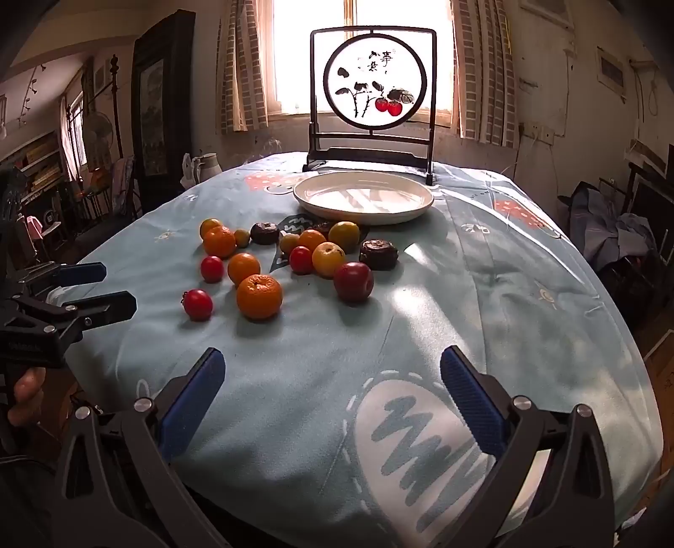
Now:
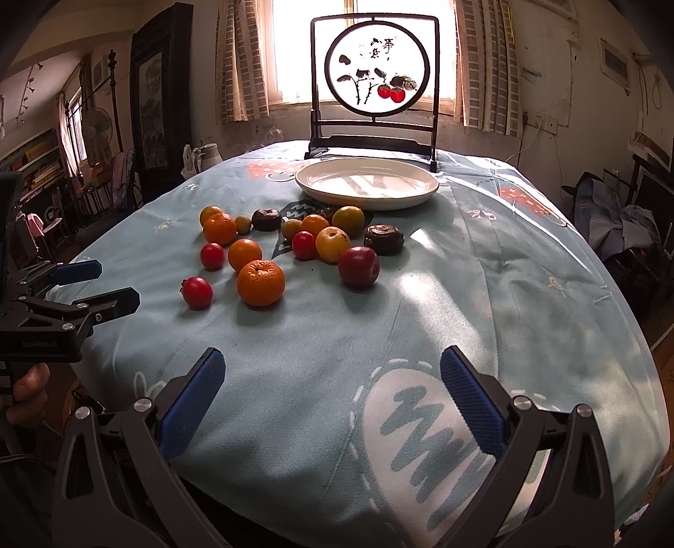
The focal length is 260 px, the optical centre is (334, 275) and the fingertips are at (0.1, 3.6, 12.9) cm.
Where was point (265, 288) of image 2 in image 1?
[263, 302]
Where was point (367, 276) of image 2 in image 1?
[361, 291]
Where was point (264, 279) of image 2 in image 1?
[263, 293]
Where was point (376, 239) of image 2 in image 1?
[371, 254]
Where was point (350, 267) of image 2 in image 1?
[345, 281]
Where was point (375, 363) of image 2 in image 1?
[368, 374]
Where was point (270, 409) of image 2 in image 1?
[268, 417]
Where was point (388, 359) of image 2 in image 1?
[379, 370]
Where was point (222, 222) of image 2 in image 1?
[221, 235]
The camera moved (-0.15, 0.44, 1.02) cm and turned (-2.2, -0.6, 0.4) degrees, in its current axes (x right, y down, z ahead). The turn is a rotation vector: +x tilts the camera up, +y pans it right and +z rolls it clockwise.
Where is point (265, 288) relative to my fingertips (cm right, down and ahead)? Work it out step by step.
In image 1: (263, 302)
Lens distortion: small
Corrected for the turn = (263, 302) rotated by (2.2, 0.6, -0.4) degrees = (266, 292)
Disparity in y = 292 − 288 = 4 px, too small to triangulate
Depth ≈ 21.9 cm
Right of the camera = (x − centre x) × depth / focal length = (265 − 334) × 21.9 / 260 = -5.8 cm
Down from the camera = (y − centre y) × depth / focal length = (288 − 275) × 21.9 / 260 = 1.1 cm
Offset = (right, down, depth) − fingertips = (-5.8, 1.1, 21.9) − (0.1, 3.6, 12.9) = (-5.9, -2.5, 9.0) cm
Is that point where the fingertips would close? no
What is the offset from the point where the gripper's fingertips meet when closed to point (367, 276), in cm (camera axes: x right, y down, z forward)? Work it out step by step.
In image 1: (361, 291)
Lens distortion: small
Corrected for the turn = (361, 291) rotated by (2.2, 0.6, -0.4) degrees = (364, 281)
Disparity in y = 281 − 276 = 5 px, too small to triangulate
Depth ≈ 23.5 cm
Right of the camera = (x − centre x) × depth / focal length = (367 − 334) × 23.5 / 260 = 3.0 cm
Down from the camera = (y − centre y) × depth / focal length = (276 − 275) × 23.5 / 260 = 0.1 cm
Offset = (right, down, depth) − fingertips = (3.0, 0.1, 23.5) − (0.1, 3.6, 12.9) = (2.9, -3.5, 10.6) cm
Is that point where the fingertips would close? no
